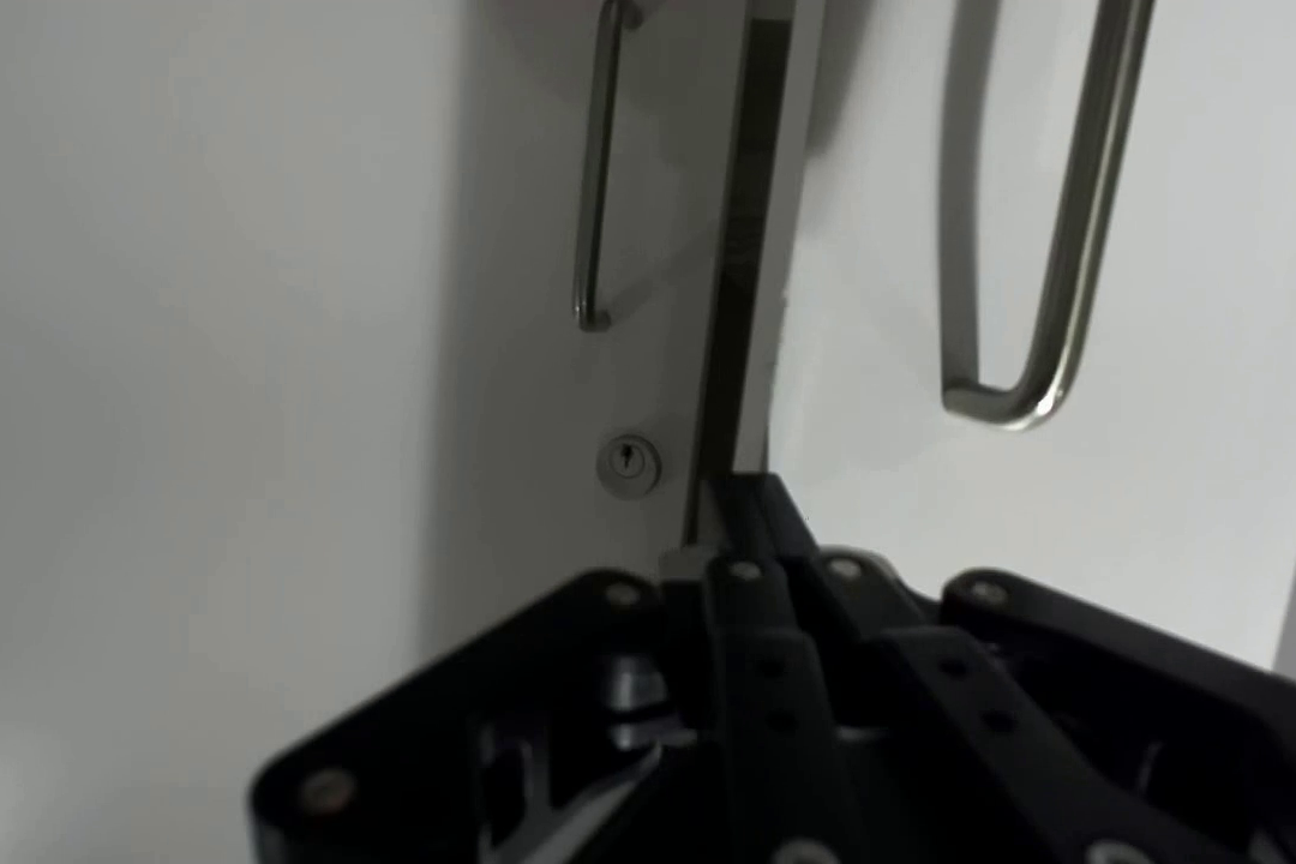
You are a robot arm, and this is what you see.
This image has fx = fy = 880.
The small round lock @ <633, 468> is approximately 2.4 cm in width.
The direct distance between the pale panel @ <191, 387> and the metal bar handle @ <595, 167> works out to 19.0 cm.
